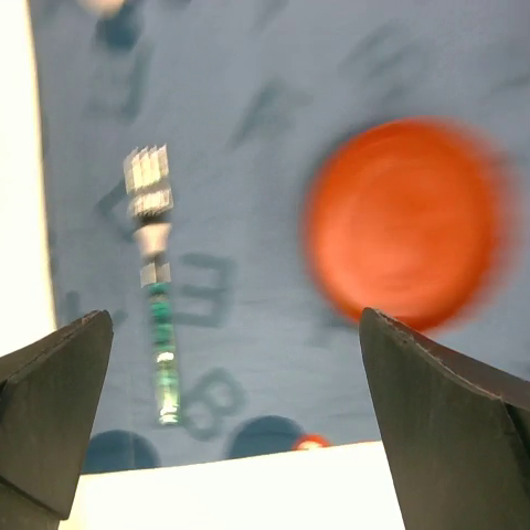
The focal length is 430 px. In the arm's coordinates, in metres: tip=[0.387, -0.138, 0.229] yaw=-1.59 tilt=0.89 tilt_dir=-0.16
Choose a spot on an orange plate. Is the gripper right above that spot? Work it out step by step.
Orange plate: pixel (405, 212)
Spot straight below the gripper: (194, 291)
Gap right in the image ≈ 0.185 m
Gap up in the image ≈ 0.067 m
Image right, in the arm's axes = (cos(yaw), sin(yaw)) = (cos(-1.59), sin(-1.59)) = (-0.019, -1.000)
Image up, in the arm's axes = (-sin(yaw), cos(yaw)) = (1.000, -0.019)
Move = gap right × image right + gap up × image up = 0.185 × (-0.019, -1.000) + 0.067 × (1.000, -0.019) = (0.063, -0.186) m
Goal = tip + move = (0.387, -0.138) + (0.063, -0.186) = (0.450, -0.324) m
Distance to move = √(0.063² + (-0.186)²) = 0.196 m
Lined up (within 0.02 m)? 0.196 ≥ 0.02, so no
